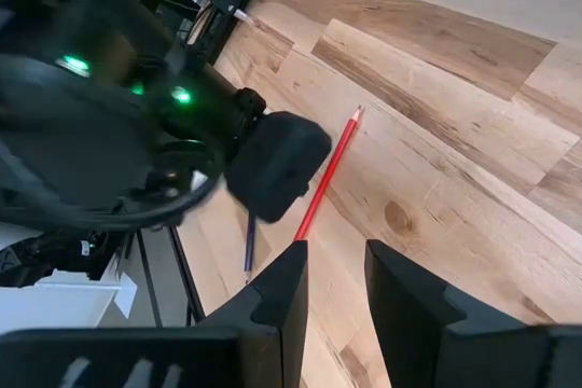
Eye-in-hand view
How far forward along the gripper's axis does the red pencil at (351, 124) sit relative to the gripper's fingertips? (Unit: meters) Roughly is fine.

Around 0.23 m to go.

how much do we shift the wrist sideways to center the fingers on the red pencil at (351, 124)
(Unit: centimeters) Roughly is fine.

Roughly 3 cm to the right for the red pencil at (351, 124).

